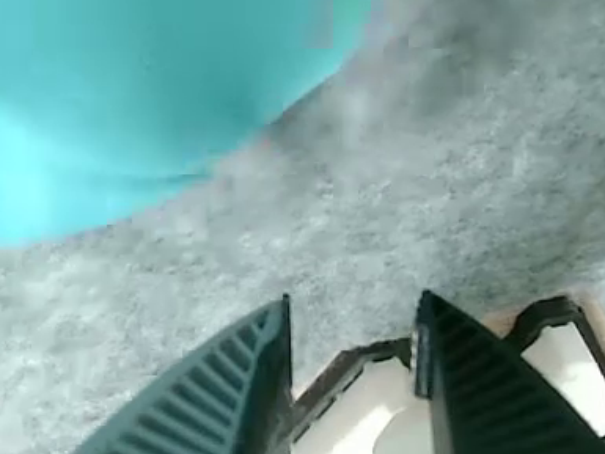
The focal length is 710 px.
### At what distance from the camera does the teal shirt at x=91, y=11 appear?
Roughly 3.7 in from the viewpoint.

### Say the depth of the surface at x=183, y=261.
Its depth is about 6.2 in.

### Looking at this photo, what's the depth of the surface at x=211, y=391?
Somewhere near 4.1 in.

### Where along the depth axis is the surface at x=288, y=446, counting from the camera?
It's 9.0 in away.

